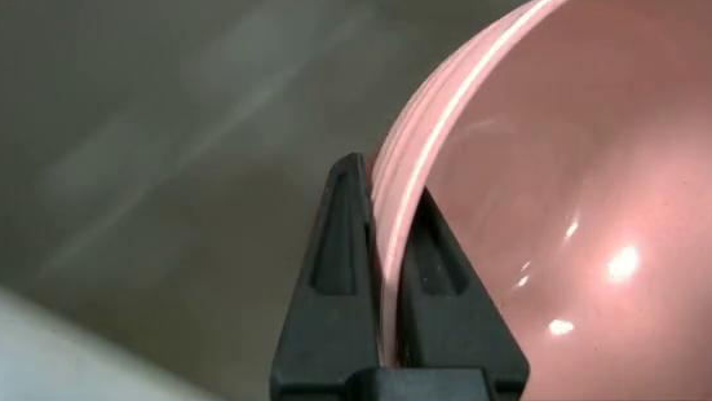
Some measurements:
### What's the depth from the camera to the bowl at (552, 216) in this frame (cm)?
16 cm

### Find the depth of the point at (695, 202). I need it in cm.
15 cm

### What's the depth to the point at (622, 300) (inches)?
6 in

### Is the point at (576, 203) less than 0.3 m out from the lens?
Yes

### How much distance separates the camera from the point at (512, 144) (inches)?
6 in

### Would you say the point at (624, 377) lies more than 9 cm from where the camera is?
Yes

